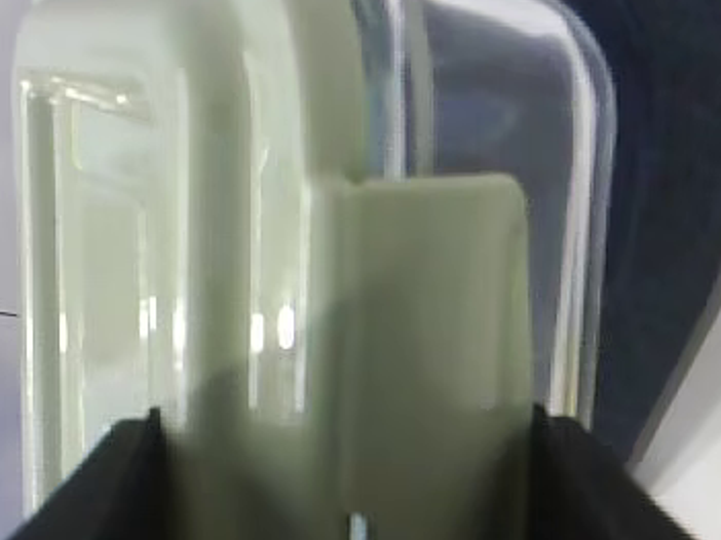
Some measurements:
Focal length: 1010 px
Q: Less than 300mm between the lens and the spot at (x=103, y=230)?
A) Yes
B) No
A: A
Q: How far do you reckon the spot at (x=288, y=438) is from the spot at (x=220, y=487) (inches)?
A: 0.5in
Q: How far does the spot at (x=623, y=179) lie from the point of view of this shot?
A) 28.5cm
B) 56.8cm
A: A
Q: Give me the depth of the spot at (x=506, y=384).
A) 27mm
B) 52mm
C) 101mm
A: C
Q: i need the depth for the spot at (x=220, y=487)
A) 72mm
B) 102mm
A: B
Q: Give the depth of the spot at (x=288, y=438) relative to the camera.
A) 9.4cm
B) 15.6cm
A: A
